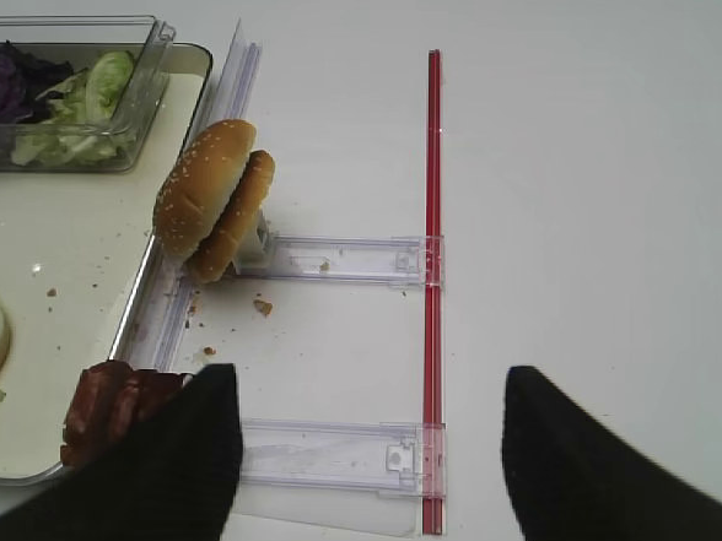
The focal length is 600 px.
pixel x=619, y=176 distance to camera - 43.8 cm
depth to pixel x=599, y=283 - 38.8 cm
front-most of pixel x=206, y=493, pixel x=548, y=217 - pixel x=206, y=493
point-to-point distance pixel x=341, y=248–pixel x=206, y=493 - 31.5 cm
Euclidean distance pixel x=548, y=217 to pixel x=599, y=283 - 6.0 cm
Euclidean distance pixel x=328, y=4 to pixel x=486, y=6 - 15.2 cm
